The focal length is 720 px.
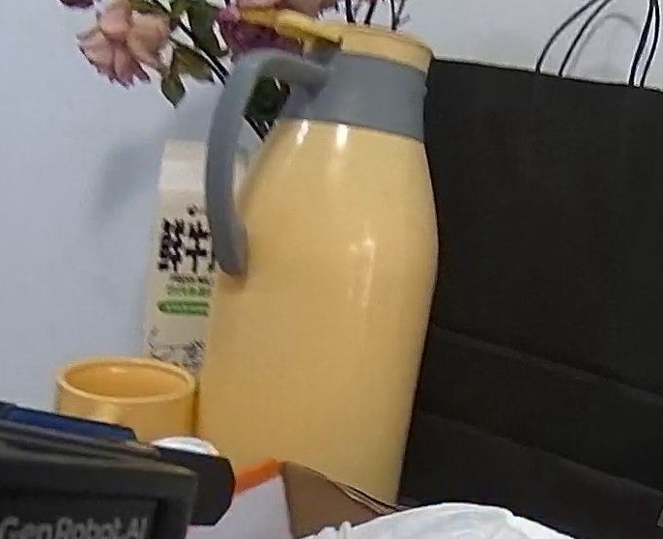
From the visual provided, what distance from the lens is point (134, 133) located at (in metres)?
0.839

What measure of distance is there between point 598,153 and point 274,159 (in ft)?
0.703

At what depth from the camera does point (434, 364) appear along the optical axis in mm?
521

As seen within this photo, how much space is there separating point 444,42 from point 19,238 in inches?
25.59

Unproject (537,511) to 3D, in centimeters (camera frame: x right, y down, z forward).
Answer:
(14.3, 16.8, 46.7)

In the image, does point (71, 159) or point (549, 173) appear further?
point (71, 159)

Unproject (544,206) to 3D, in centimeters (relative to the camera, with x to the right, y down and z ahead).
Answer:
(14.4, -4.7, 48.2)

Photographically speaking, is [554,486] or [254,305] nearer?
[254,305]

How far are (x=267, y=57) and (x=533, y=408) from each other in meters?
0.291

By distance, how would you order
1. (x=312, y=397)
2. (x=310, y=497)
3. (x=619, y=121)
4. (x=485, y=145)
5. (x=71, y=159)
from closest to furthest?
(x=310, y=497) < (x=312, y=397) < (x=619, y=121) < (x=485, y=145) < (x=71, y=159)

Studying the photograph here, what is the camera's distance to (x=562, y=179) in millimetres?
476

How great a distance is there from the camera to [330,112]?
1.367ft

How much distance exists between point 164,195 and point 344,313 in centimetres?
21.3

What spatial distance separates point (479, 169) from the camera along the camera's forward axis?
51.2 centimetres

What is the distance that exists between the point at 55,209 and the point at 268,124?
1.485ft

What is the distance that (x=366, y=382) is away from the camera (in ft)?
1.365

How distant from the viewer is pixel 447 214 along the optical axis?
1.719ft

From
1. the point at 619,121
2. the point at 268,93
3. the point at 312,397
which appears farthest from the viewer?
the point at 268,93

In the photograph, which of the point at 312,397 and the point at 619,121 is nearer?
the point at 312,397

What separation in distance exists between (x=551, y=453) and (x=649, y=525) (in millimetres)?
85

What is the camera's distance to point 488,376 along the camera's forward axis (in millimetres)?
496

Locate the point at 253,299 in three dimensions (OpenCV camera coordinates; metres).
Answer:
(-0.044, 0.016, 0.412)

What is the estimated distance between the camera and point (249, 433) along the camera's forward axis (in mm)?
418
